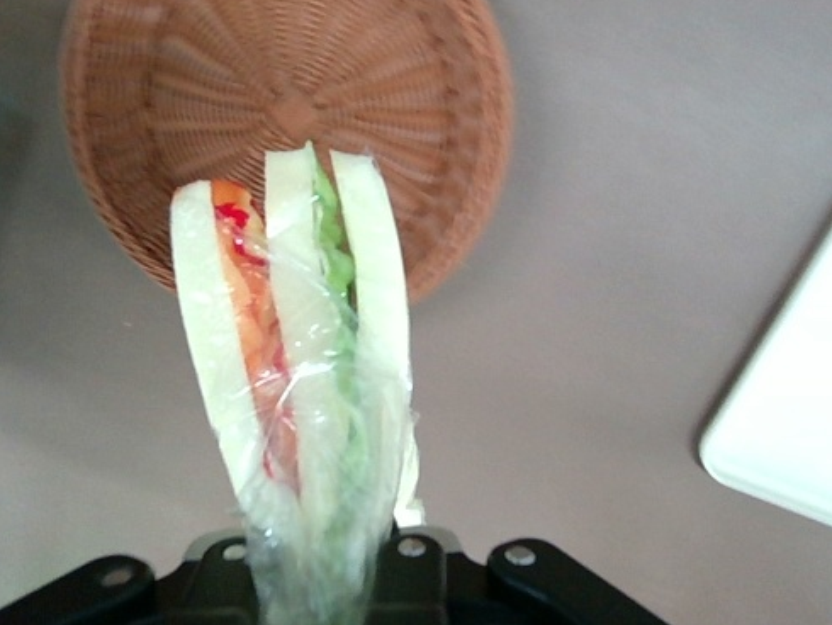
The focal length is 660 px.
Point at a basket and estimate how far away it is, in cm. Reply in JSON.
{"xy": [270, 9], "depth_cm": 44.2}
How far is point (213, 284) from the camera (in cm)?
13.6
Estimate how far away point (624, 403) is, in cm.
52.6
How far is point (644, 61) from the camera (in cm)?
44.5
